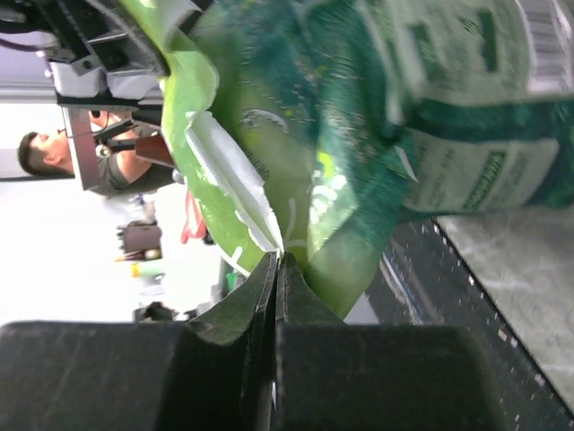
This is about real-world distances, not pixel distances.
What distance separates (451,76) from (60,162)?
1.654 m

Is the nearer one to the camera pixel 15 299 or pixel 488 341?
pixel 488 341

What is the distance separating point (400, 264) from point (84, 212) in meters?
2.995

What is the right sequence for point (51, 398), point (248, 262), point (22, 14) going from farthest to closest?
point (22, 14) → point (248, 262) → point (51, 398)

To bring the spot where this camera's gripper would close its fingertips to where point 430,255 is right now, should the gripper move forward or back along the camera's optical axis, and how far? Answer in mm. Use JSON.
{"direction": "forward", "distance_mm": 108}

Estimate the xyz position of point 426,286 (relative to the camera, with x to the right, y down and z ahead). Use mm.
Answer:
(99, 55, 263)

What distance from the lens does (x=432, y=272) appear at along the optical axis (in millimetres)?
255

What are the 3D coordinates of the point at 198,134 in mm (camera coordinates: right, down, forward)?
(-41, -34, 150)

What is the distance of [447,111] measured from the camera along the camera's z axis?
0.408ft

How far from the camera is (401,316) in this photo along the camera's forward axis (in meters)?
0.289

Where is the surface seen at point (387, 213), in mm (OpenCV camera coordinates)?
(34, 0, 128)

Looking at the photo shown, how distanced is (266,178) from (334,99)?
42 mm

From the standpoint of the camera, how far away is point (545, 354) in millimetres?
186

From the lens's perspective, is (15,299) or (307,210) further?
(15,299)

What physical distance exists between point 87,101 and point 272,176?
539 mm

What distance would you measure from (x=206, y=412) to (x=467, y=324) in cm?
22.8

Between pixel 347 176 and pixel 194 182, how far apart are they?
72 mm

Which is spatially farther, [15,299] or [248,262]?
[15,299]

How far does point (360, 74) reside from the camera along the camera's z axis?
128 mm

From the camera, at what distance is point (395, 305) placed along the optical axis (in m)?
0.295

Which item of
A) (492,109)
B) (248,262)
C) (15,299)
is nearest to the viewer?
(492,109)

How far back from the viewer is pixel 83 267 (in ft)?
8.078

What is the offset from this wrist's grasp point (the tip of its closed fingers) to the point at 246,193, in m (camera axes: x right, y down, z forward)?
(-0.015, -0.027, 0.000)

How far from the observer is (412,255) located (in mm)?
274

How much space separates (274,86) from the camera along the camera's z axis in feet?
0.483

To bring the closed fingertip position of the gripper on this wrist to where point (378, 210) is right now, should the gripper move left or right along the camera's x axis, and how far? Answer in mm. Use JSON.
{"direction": "right", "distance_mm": 36}

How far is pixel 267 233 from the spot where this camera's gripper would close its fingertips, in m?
0.012
